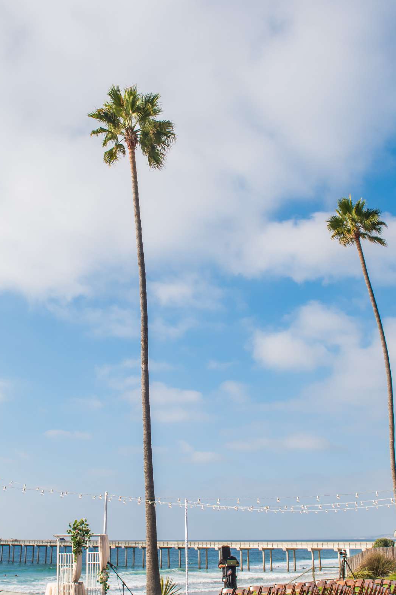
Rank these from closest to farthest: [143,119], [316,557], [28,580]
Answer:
[143,119], [28,580], [316,557]

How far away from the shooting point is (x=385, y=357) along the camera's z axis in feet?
76.5

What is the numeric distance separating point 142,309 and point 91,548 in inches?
278

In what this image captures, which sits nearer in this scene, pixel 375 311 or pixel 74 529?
pixel 74 529

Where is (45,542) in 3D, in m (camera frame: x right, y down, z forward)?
(-18.96, 30.42, 73.70)

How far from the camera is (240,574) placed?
4566cm

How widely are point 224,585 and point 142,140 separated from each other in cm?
1364

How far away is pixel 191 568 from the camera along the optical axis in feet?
206

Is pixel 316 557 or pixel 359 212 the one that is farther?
pixel 316 557

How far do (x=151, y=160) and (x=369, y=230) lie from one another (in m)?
9.77

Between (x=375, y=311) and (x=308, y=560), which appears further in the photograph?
(x=308, y=560)

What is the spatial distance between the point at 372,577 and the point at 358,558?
12.9 ft

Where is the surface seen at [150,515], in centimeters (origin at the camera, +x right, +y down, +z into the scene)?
(-131, 599, 1649)

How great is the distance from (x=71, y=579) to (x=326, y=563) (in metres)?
44.3

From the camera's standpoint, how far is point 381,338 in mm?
23427

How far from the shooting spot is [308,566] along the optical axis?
55852 millimetres

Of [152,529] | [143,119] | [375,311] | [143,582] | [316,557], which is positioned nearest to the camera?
[152,529]

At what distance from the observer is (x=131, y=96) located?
765 inches

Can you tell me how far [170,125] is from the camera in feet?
65.3

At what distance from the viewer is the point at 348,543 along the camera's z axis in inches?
1789

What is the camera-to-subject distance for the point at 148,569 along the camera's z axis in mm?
16479

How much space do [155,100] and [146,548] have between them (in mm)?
13651

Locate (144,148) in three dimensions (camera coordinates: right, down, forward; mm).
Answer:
(-1775, -4874, 19771)
